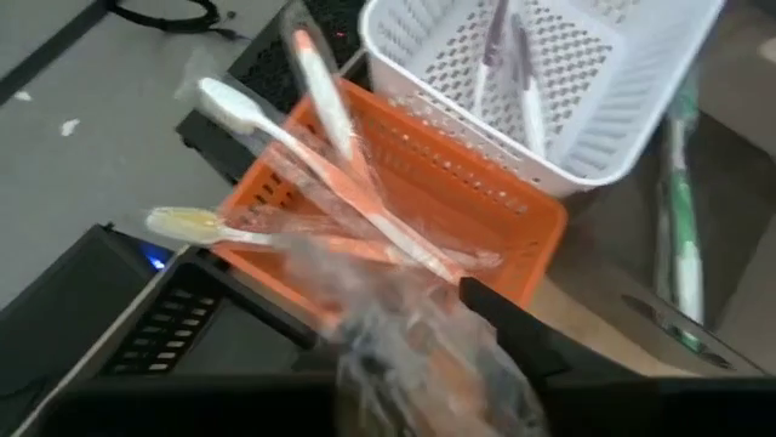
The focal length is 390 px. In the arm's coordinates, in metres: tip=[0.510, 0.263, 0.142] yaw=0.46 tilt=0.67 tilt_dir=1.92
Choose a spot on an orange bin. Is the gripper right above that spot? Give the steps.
Orange bin: at (451, 192)
Where the gripper would land: (390, 322)
Error right in the image ~ 0.034 m
Error up in the image ~ 0.076 m
Image right, in the arm's axes = (cos(yaw), sin(yaw)) = (cos(0.46), sin(0.46)) = (0.896, 0.444)
Image up, in the arm's axes = (-sin(yaw), cos(yaw)) = (-0.444, 0.896)
Move = error right * image right + error up * image up = 0.034 * (0.896, 0.444) + 0.076 * (-0.444, 0.896) = (-0.003, 0.083) m
New position = tip + move = (0.510, 0.263) + (-0.003, 0.083) = (0.507, 0.346) m
Distance to move = sqrt((-0.003)**2 + 0.083**2) = 0.083 m
Lined up (within 0.02 m)? 0.083 >= 0.02, so no
